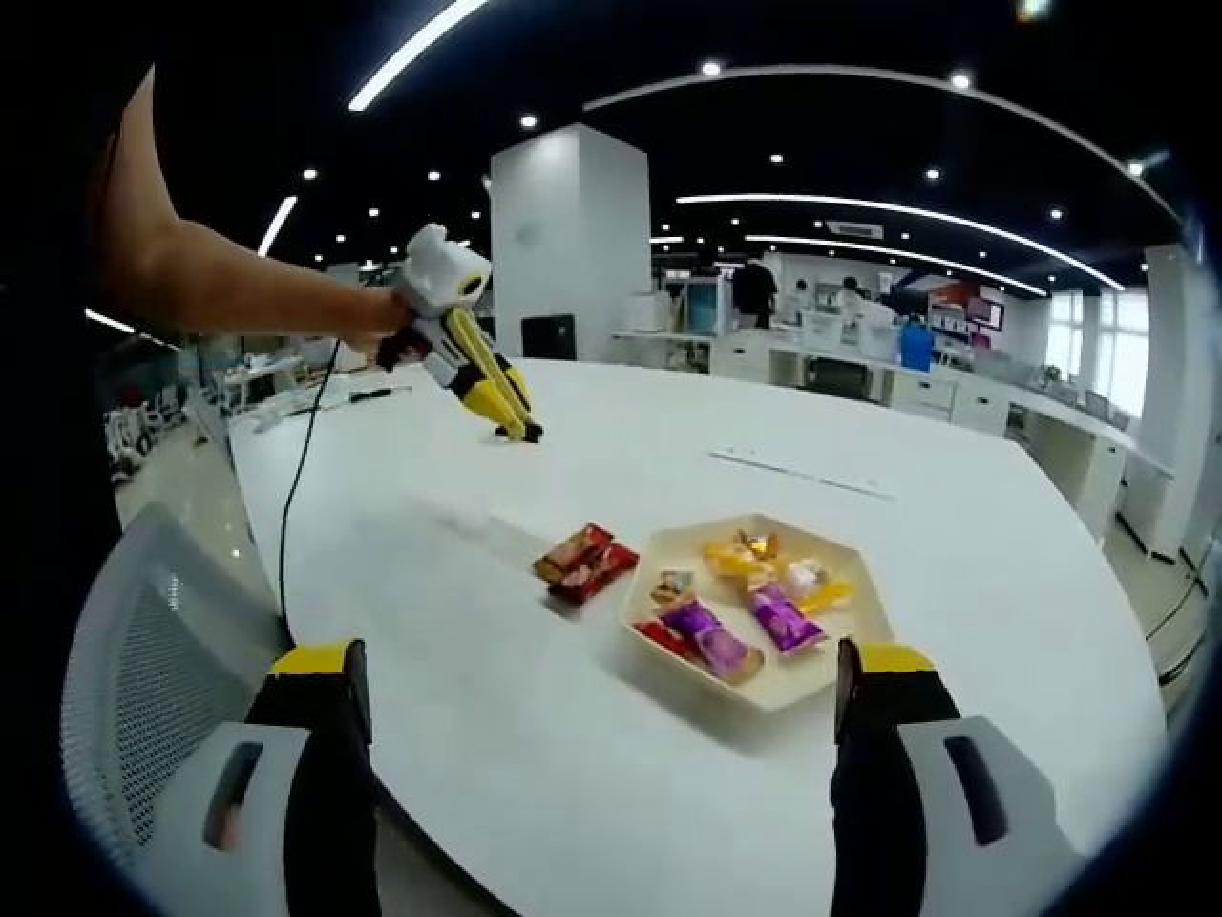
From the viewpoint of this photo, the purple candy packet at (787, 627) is 0.251 metres away.
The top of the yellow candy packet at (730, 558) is 0.032 metres above the work surface.
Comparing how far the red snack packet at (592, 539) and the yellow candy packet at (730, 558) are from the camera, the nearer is the yellow candy packet.
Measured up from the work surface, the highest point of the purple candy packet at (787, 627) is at 0.025 metres.
